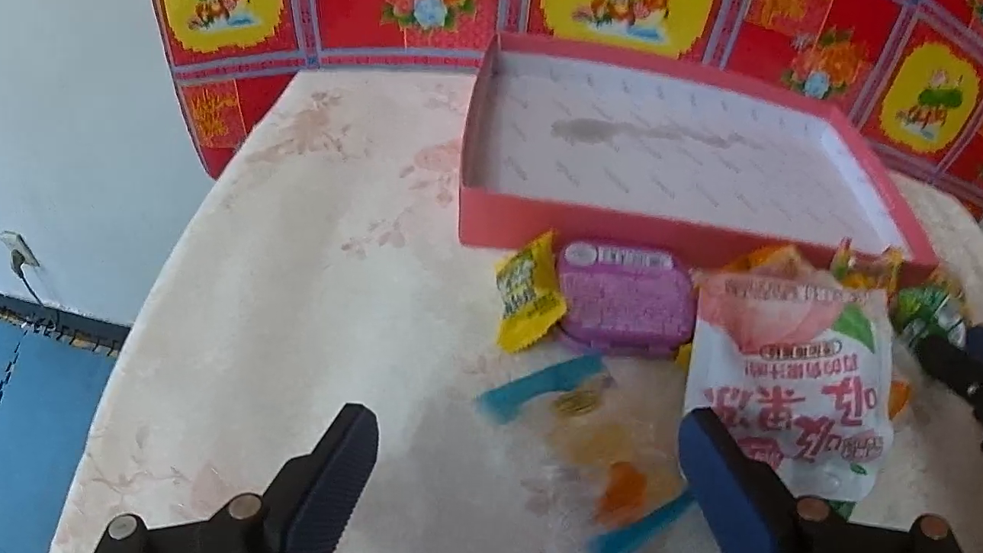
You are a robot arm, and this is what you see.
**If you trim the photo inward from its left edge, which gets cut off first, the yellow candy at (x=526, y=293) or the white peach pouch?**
the yellow candy

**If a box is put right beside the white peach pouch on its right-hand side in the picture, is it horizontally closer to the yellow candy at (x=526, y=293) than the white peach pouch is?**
no

